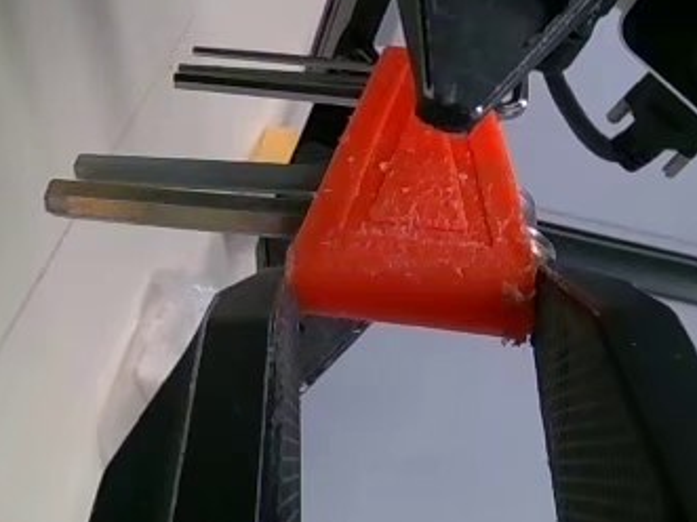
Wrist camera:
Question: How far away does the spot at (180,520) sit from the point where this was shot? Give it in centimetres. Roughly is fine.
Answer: 6 centimetres.

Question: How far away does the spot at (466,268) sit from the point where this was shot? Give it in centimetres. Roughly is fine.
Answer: 9 centimetres.

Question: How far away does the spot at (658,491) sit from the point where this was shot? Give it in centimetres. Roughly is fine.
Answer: 6 centimetres.

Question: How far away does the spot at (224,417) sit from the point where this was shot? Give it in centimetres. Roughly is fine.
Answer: 7 centimetres.

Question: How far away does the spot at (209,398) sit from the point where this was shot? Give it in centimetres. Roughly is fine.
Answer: 7 centimetres.

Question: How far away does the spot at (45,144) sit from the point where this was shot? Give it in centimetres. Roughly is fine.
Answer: 25 centimetres.

